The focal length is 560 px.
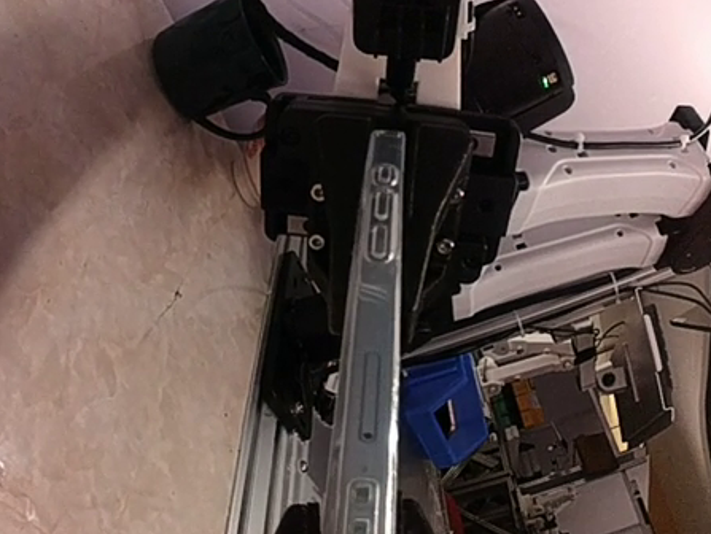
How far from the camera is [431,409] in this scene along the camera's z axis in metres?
0.742

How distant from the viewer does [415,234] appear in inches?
6.65

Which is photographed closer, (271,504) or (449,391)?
(271,504)

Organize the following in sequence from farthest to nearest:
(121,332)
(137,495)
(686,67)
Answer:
(686,67), (121,332), (137,495)

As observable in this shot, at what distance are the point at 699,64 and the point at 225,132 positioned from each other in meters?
0.559

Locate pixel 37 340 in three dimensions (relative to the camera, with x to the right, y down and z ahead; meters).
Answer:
(-0.136, 0.033, 0.214)

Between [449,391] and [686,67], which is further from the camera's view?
[449,391]

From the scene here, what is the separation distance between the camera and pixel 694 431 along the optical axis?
4.377m

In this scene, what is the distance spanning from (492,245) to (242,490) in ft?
0.738

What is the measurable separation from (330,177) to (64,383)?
5.83 inches

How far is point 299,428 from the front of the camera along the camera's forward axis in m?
0.437

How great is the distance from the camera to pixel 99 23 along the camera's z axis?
0.337m

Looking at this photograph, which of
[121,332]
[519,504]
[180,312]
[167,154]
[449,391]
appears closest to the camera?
[121,332]

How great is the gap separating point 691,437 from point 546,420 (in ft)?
6.484

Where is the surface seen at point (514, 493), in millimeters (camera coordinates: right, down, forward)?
(1042, 1485, 3387)

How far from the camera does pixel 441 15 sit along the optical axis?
0.548 ft

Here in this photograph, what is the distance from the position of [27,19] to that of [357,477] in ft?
1.007

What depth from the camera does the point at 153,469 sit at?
26.1cm

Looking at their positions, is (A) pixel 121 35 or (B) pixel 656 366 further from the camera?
(B) pixel 656 366

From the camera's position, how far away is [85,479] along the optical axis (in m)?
0.212

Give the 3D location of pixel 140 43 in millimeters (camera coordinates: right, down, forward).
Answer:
(-166, -172, 391)

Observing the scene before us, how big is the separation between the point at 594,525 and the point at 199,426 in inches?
149.12

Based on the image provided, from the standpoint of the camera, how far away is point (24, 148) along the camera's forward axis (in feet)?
0.778
